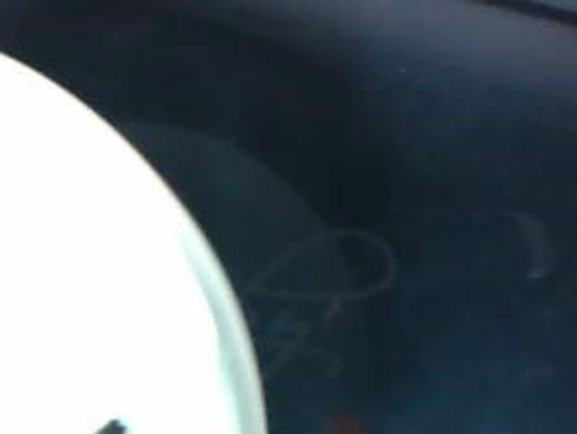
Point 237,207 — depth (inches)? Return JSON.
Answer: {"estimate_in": 6.3}
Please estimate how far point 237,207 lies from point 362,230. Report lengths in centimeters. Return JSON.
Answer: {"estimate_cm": 2.4}
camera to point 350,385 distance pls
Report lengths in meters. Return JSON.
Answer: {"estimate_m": 0.155}
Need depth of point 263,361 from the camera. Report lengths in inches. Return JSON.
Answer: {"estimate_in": 6.2}
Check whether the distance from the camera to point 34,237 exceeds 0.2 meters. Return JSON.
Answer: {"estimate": false}
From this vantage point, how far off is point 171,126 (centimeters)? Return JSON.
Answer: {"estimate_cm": 16.2}
